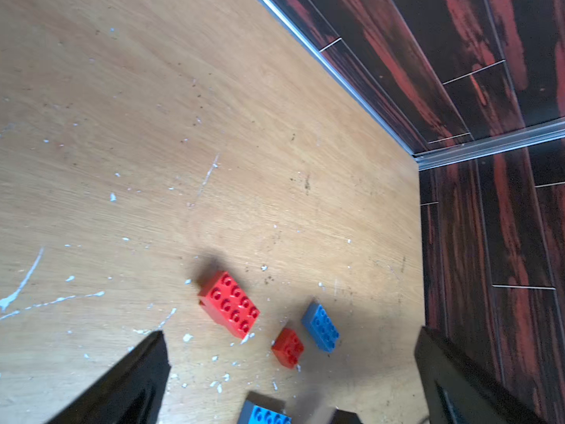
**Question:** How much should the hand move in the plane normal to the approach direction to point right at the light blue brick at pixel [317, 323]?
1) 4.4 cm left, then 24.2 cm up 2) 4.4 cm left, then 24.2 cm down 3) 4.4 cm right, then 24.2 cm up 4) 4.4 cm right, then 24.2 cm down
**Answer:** 4

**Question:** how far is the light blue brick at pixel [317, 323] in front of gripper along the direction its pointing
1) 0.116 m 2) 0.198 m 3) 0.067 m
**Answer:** 2

